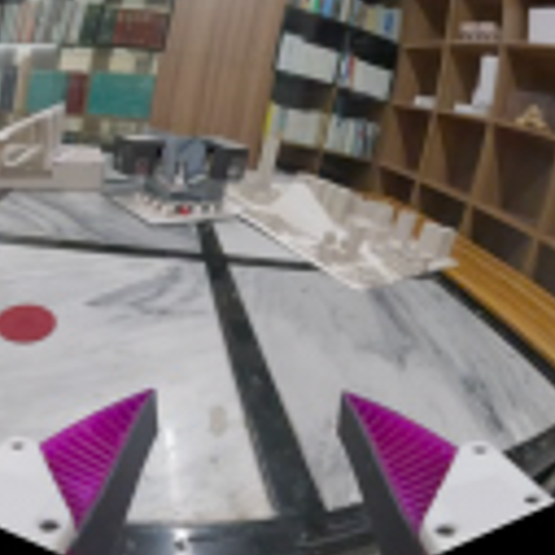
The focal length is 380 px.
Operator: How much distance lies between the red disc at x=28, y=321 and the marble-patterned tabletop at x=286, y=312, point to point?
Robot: Straight line: 404mm.
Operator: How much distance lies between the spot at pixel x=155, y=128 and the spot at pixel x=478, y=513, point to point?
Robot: Straight line: 2534mm.
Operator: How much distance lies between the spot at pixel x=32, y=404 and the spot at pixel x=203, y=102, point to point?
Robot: Straight line: 2308mm.
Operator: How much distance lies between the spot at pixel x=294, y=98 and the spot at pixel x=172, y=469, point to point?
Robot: Straight line: 3029mm.
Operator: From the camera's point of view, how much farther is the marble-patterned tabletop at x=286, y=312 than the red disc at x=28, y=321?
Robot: That's about 201mm.
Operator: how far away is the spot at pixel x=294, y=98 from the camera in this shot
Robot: Estimated at 2859mm.
